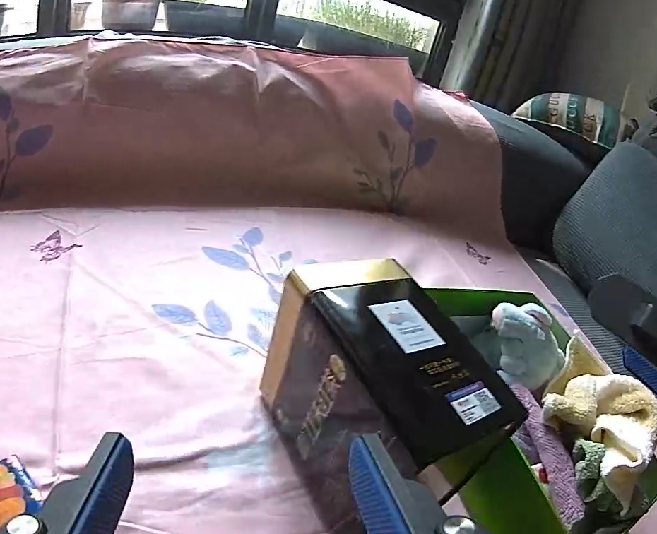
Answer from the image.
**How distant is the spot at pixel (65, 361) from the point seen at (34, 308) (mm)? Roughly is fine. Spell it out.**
Seventy-seven millimetres.

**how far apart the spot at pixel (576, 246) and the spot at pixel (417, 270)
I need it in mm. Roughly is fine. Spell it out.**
Four hundred seventy-five millimetres.

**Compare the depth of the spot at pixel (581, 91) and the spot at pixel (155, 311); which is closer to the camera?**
The spot at pixel (155, 311).

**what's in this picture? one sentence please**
a black and gold box leans on an open green box holding a soft toy and some cloths, on a sofa draped with a pink leaf-patterned sheet, with gripper fingers at the bottom edge.

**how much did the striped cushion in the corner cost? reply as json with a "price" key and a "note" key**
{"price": null, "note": "can't tell the price from a photo"}

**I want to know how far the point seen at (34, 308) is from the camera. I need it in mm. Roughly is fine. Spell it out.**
Three hundred twenty-nine millimetres.

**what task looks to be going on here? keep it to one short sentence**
it looks like a gripper is handling a box, maybe to pack or unpack things.

